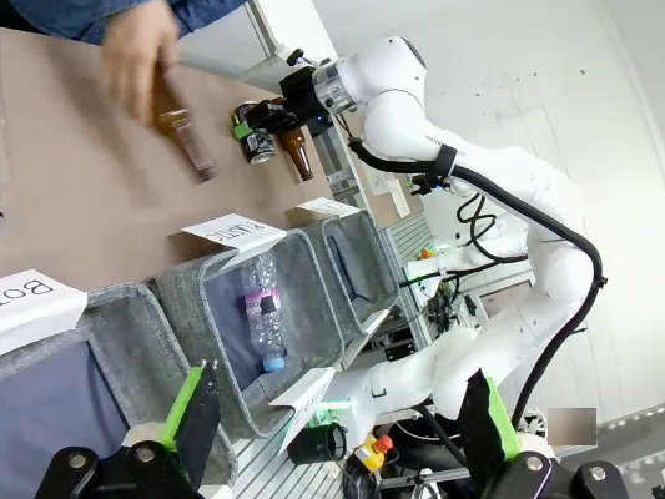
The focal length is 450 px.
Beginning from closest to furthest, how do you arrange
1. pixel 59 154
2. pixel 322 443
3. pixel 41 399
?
pixel 41 399, pixel 59 154, pixel 322 443

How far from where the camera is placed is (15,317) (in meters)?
0.280

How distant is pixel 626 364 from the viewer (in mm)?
3955

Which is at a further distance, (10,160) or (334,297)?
(334,297)

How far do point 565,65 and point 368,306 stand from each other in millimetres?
3649

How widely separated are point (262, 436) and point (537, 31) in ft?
13.832

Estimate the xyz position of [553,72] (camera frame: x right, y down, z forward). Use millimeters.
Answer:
(1997, -1633, 3555)

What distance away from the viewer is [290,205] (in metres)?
0.968

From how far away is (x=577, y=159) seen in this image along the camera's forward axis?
3.653 metres

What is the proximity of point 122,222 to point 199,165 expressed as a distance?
21.1 cm

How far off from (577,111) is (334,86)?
3.732 metres

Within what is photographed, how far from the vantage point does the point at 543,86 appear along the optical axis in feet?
11.866

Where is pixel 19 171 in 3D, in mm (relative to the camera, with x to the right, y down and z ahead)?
(-350, -96, 417)

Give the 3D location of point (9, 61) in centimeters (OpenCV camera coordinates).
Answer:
(-40.2, -24.9, 43.1)

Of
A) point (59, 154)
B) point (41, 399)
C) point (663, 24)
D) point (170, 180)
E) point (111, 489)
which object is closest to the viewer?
point (111, 489)

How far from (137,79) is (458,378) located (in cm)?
77.8

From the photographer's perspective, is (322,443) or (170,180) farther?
(322,443)

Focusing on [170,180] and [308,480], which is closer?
[170,180]

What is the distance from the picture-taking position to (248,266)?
72.5 centimetres

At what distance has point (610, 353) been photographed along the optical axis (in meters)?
3.981

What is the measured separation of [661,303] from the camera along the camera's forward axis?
3.620m

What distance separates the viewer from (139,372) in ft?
1.431

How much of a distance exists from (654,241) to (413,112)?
409.4 cm
